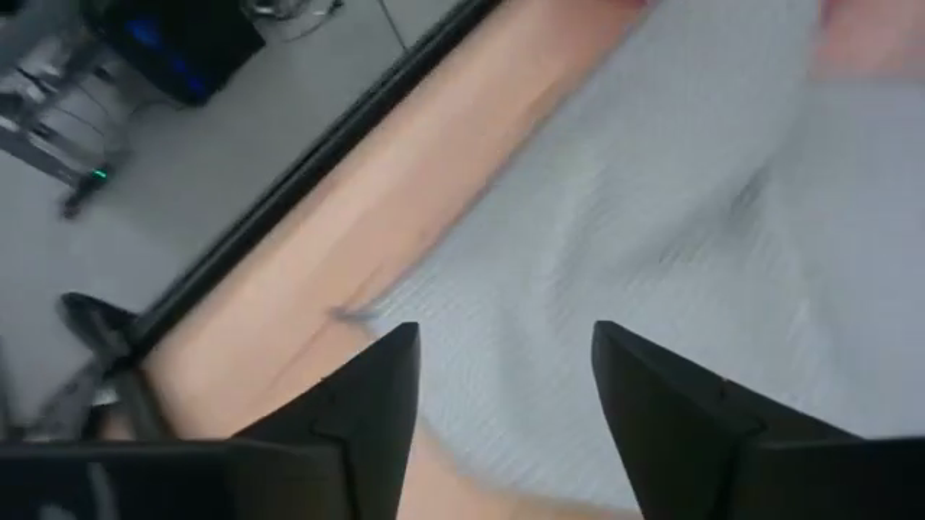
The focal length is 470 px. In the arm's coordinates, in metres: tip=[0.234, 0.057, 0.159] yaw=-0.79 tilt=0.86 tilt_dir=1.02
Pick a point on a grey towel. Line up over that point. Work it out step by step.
Grey towel: at (694, 217)
Spot straight below the gripper: (569, 436)
Offset right in the image ≈ 0.091 m
Offset up in the image ≈ 0.126 m
Image right, in the arm's axes = (cos(yaw), sin(yaw)) = (cos(-0.79), sin(-0.79)) = (0.704, -0.710)
Image up, in the arm's axes = (-sin(yaw), cos(yaw)) = (0.710, 0.704)
Move = offset right · image right + offset up · image up = 0.091 · (0.704, -0.710) + 0.126 · (0.710, 0.704) = (0.154, 0.024) m
Target = tip + move = (0.234, 0.057) + (0.154, 0.024) = (0.388, 0.081) m
Length of the move = √(0.154² + 0.024²) = 0.156 m
Lined up before the move (within 0.02 m)? 0.156 ≥ 0.02, so no
